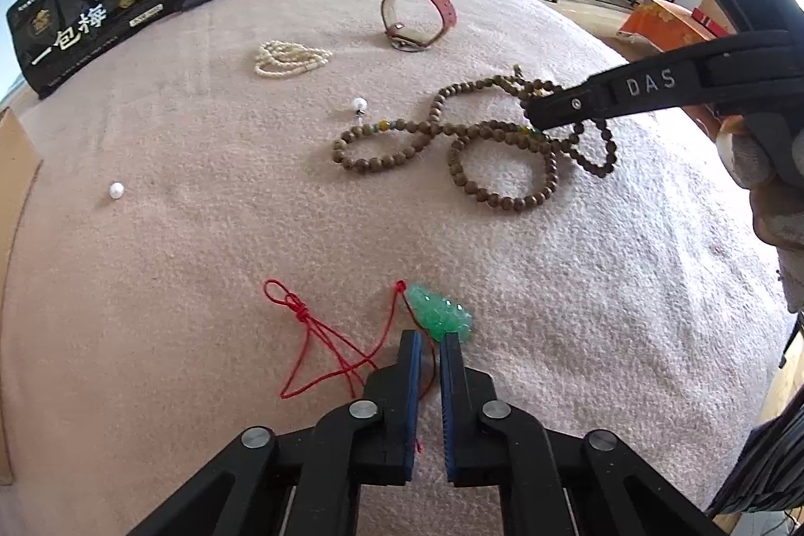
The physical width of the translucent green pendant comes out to 1.6 centimeters.
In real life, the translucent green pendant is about 2.7 centimeters long.
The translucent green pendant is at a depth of 12.7 centimeters.
